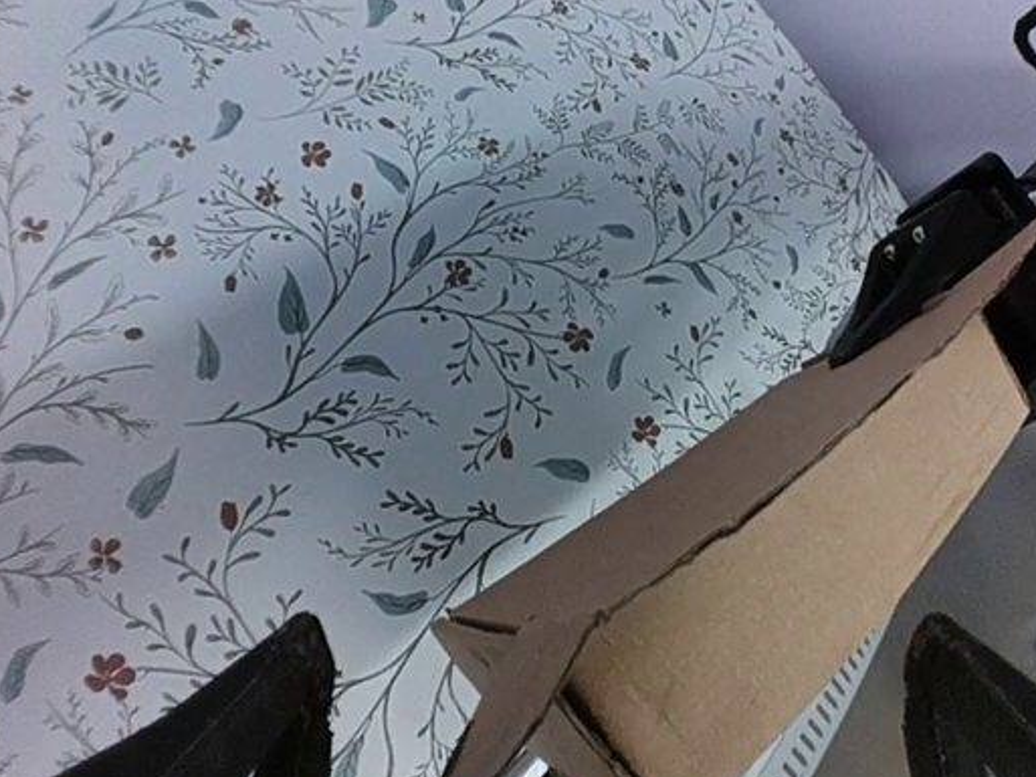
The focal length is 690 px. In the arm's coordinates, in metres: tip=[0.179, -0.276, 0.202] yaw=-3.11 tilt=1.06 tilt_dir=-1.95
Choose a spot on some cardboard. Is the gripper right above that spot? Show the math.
Cardboard: pixel (667, 638)
Spot straight below the gripper: (554, 664)
Gap right in the picture ≈ 0.028 m
Gap up in the picture ≈ 0.005 m
Picture right, in the arm's axes = (cos(yaw), sin(yaw)) = (cos(-3.11), sin(-3.11)) = (-1.000, -0.032)
Picture up, in the arm's axes = (-sin(yaw), cos(yaw)) = (0.032, -1.000)
Move = gap right × picture right + gap up × picture up = 0.028 × (-1.000, -0.032) + 0.005 × (0.032, -1.000) = (-0.028, -0.006) m
Goal = tip + move = (0.179, -0.276) + (-0.028, -0.006) = (0.151, -0.282) m
Distance to move = √((-0.028)² + (-0.006)²) = 0.029 m
Lined up (within 0.02 m)? 0.029 ≥ 0.02, so no
